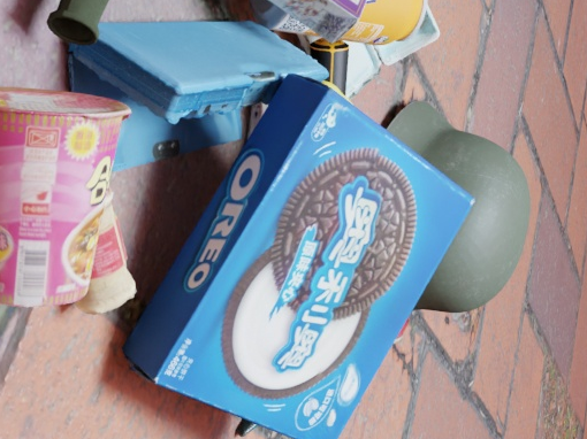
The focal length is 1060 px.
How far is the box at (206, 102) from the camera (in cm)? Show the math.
Edges: (68, 57), (326, 78)
Actual span ≈ 18.9 cm
Apparent span = √((326 - 68)² + (78 - 57)²) = 259 px
Depth = focal length × actual span / apparent span = 1060 × 18.9 / 259 = 77.4 cm
